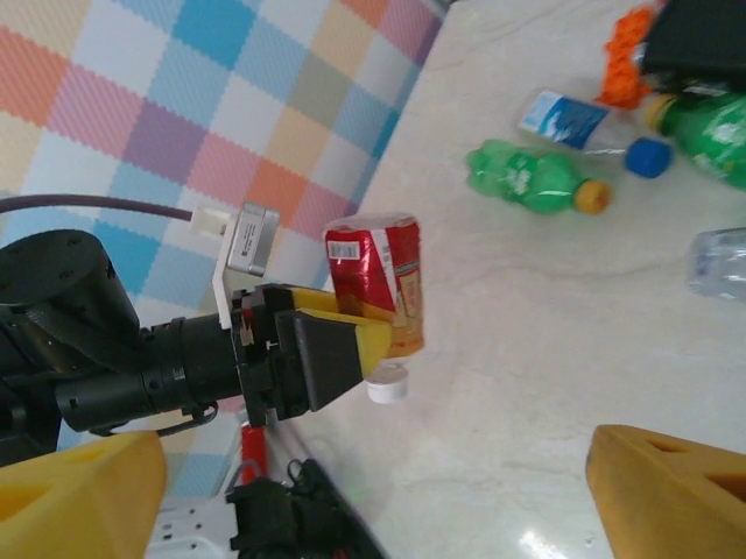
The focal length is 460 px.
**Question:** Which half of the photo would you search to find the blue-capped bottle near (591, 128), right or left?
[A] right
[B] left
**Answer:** [A] right

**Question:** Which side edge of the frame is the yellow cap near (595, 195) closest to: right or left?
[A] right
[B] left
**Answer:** [A] right

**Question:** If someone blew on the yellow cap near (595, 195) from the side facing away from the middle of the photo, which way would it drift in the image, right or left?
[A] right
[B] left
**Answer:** [B] left

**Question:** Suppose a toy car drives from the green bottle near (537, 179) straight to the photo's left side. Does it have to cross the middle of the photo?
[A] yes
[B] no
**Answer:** [A] yes

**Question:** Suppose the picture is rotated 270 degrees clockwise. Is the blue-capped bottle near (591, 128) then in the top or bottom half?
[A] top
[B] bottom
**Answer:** [A] top

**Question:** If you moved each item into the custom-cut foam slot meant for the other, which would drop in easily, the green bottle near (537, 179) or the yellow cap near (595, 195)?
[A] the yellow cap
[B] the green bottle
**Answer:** [A] the yellow cap

